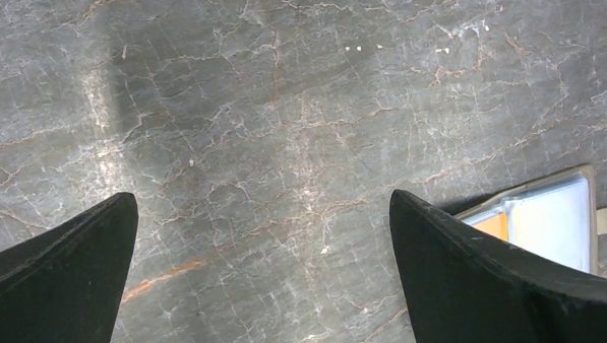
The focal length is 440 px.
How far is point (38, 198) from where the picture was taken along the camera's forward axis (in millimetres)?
234

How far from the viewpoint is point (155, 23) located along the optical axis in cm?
22.9

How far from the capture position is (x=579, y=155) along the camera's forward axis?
341mm

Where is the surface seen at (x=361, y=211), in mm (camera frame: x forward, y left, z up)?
(298, -38, -26)

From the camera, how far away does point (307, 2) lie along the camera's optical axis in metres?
0.250

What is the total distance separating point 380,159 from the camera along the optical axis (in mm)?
292

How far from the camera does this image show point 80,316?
0.100 meters

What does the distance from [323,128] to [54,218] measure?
16.6 cm

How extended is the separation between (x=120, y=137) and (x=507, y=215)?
0.263 meters

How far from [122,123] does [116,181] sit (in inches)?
1.34

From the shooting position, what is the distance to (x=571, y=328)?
2.55 inches

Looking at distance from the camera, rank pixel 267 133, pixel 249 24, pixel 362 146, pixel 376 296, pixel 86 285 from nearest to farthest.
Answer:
pixel 86 285 < pixel 249 24 < pixel 267 133 < pixel 362 146 < pixel 376 296

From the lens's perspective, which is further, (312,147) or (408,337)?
(408,337)

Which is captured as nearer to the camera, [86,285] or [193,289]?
[86,285]

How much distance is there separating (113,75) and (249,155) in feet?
0.295

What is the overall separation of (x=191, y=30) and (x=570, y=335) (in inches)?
8.71

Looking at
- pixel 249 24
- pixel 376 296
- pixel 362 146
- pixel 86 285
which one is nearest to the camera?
pixel 86 285

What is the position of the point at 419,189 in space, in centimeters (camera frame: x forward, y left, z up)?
(30.7, -7.8, -1.2)

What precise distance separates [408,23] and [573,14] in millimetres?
125

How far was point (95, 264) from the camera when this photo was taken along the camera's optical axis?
10.9 centimetres

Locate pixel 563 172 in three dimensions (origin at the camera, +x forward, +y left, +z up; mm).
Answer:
(339, -191, 0)

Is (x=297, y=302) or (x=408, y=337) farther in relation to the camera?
(x=408, y=337)

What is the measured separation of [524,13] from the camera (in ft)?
0.968
